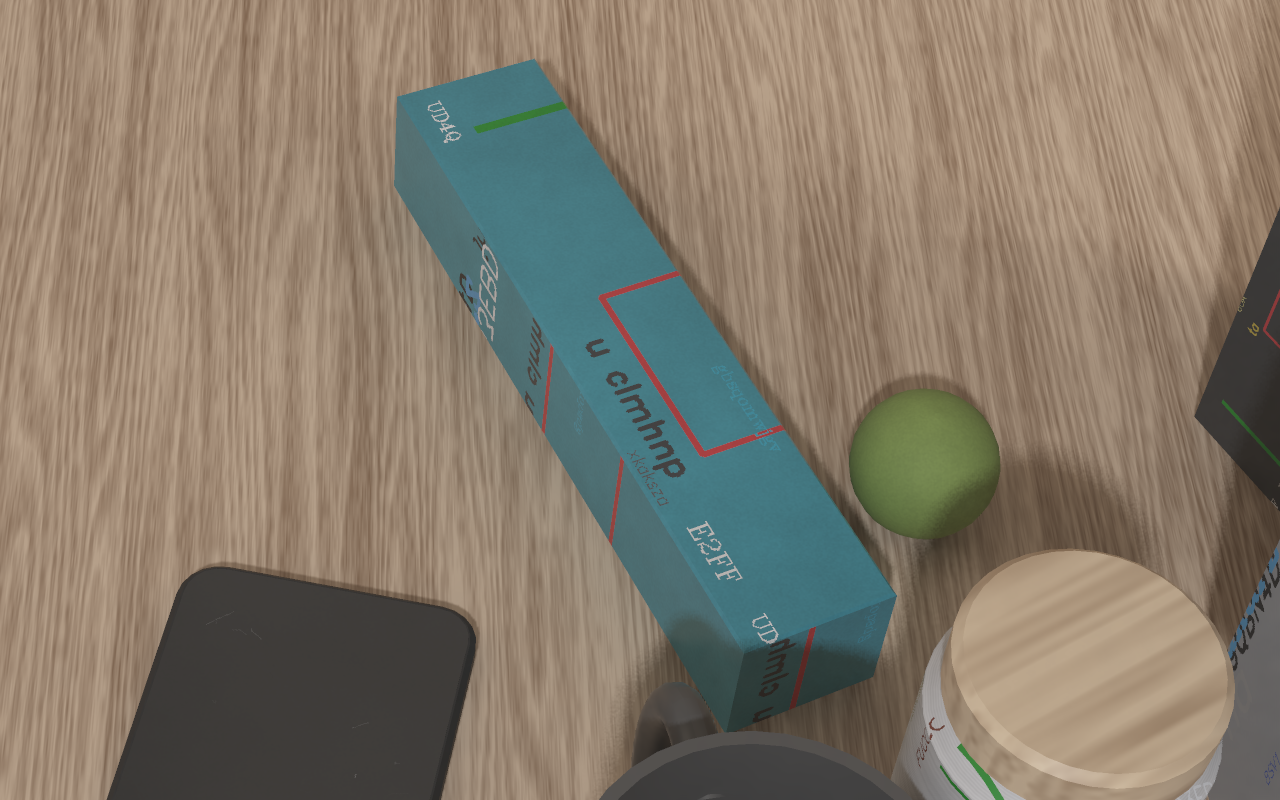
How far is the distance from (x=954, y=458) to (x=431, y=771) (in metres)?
0.16

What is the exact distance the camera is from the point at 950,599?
68.1cm

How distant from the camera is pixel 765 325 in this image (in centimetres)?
73.7

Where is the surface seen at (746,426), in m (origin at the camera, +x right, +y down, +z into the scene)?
(0.027, 0.007, 0.663)

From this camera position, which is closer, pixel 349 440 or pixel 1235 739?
pixel 1235 739

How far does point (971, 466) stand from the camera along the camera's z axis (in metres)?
0.67

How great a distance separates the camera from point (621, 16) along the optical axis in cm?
81.5

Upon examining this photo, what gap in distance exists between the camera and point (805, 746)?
51.1 centimetres

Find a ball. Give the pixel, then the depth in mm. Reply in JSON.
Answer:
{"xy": [924, 463], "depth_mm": 664}

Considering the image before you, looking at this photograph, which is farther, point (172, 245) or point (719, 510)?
point (172, 245)

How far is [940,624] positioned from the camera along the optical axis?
0.68 m

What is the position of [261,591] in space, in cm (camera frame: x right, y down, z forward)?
(-9.5, 4.8, 65.2)

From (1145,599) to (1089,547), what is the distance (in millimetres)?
185

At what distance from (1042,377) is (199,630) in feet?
0.82

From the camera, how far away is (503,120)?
2.383ft

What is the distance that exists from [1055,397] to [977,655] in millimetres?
240

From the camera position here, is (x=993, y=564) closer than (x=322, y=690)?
No

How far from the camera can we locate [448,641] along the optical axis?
2.124 ft
